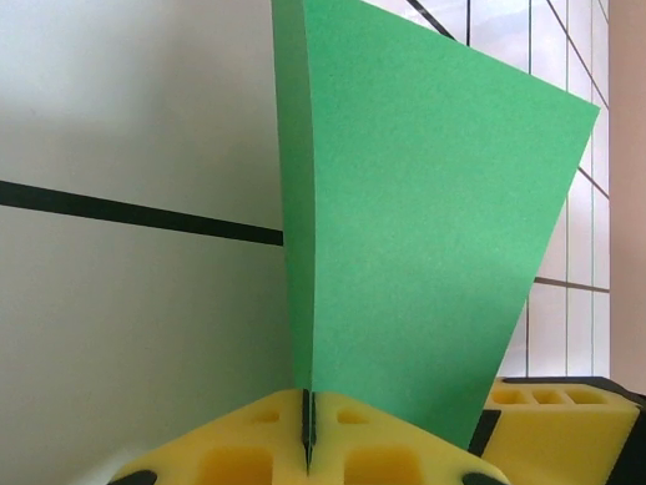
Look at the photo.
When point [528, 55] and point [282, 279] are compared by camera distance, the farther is point [528, 55].
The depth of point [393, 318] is eleven centimetres.
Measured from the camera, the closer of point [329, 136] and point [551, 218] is point [329, 136].
